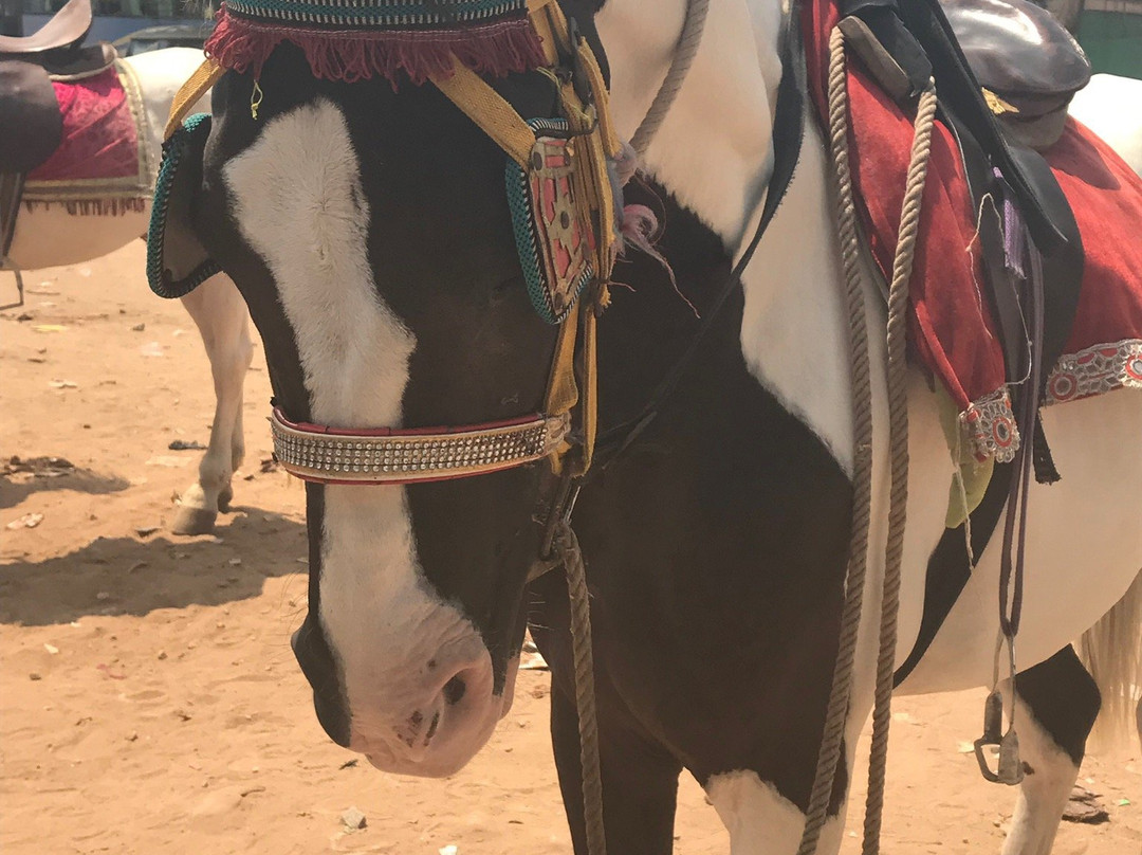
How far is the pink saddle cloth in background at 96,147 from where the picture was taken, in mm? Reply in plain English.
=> The z-distance from the camera to the pink saddle cloth in background at 96,147 is 4058mm.
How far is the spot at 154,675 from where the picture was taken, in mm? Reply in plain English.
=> The z-distance from the camera to the spot at 154,675 is 3436mm.
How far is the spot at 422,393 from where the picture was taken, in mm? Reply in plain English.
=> The z-distance from the camera to the spot at 422,393 is 1386mm.
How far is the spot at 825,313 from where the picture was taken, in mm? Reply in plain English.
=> The z-distance from the camera to the spot at 825,313 is 1662mm.
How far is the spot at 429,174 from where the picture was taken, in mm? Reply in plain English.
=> The z-distance from the camera to the spot at 429,174 is 1358mm.
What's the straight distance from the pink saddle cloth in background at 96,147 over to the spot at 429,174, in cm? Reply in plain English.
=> The 3D distance between the pink saddle cloth in background at 96,147 and the spot at 429,174 comes to 293.2cm.
